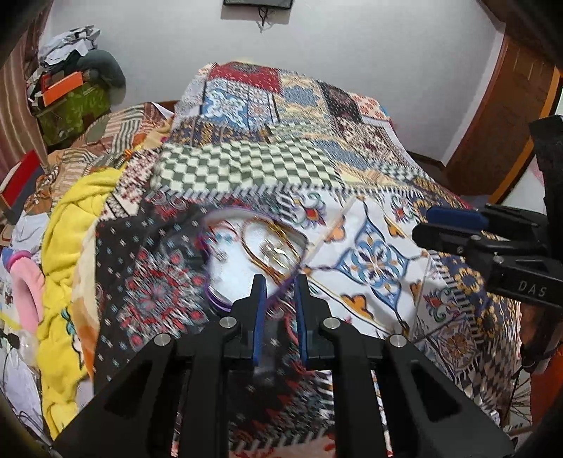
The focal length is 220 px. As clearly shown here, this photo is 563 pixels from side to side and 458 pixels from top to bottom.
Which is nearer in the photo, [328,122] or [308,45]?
[328,122]

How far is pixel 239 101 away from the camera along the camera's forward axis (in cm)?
51.0

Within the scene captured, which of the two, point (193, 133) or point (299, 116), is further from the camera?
point (299, 116)

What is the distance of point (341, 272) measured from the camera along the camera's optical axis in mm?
217

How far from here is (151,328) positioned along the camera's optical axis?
0.144m

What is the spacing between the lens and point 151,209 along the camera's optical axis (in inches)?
8.18

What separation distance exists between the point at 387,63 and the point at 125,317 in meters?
1.807

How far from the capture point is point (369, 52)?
3.385 ft

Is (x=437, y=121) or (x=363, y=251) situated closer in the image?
(x=363, y=251)

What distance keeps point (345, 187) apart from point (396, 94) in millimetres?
1631

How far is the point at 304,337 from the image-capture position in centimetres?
7.5

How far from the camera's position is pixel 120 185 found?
0.801ft

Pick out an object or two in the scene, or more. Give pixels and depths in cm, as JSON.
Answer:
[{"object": "purple-rimmed jewelry dish", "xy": [253, 254], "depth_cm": 19.0}, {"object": "patchwork bedspread", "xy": [282, 159], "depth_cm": 28.8}]

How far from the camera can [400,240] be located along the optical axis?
0.261 m

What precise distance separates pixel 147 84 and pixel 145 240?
1532 mm

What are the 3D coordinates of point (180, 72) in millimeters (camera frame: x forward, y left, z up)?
(1038, 675, 1023)

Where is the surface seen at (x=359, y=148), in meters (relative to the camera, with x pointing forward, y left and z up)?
(0.552, -0.217, 0.219)

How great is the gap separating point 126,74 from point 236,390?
5.749 ft
